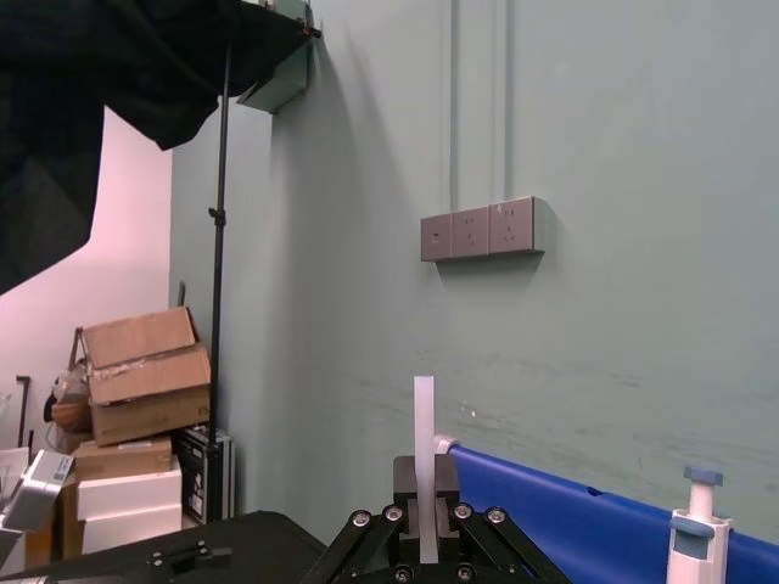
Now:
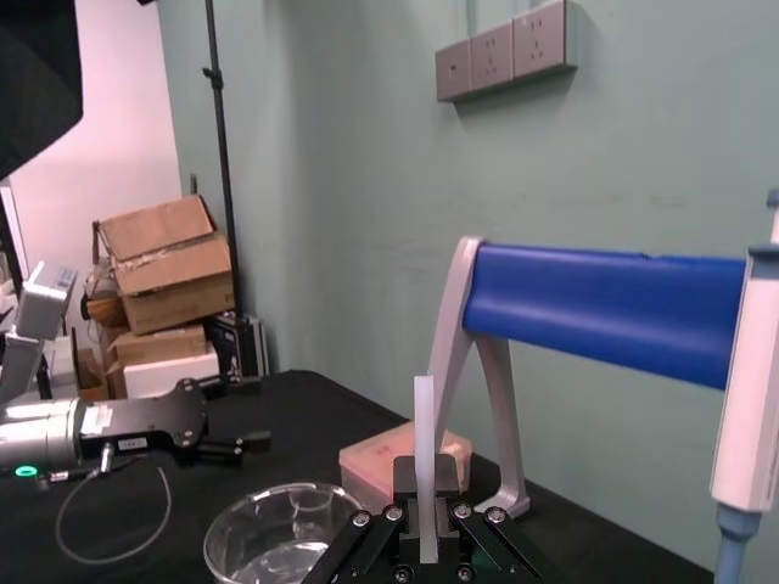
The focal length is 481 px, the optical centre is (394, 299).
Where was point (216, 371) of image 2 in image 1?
[178, 493]
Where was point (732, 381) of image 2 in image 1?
out of view
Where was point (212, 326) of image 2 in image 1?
[180, 439]
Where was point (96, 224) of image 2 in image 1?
[79, 330]
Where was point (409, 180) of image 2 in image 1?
[391, 324]
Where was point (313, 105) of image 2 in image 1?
[306, 241]
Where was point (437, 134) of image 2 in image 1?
[419, 287]
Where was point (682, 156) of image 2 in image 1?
[636, 342]
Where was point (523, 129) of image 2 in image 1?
[497, 296]
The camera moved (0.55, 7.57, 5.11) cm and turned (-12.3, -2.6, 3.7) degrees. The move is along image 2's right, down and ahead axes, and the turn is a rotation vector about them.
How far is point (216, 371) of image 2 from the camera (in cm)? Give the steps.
Same point in image 1: (178, 493)
Lens distortion: small
Without the rotation = (178, 493) rotated by (12.3, 2.6, -3.7) degrees = (225, 390)
Parallax in y = 390 − 371 = 19 px
Pixels from centre = 390 − 299 = 91 px
Depth = (focal length × move down − pixels from centre × move ahead) / parallax = (481 × 7.57 − 91 × 5.11) / 19 = (3641.17 − 465.01) / 19 = 3176.16 / 19 = 167.2 cm
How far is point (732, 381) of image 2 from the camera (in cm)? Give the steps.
Same point in image 1: out of view, so can't triangulate
Depth by eye ≈ 21.4 cm
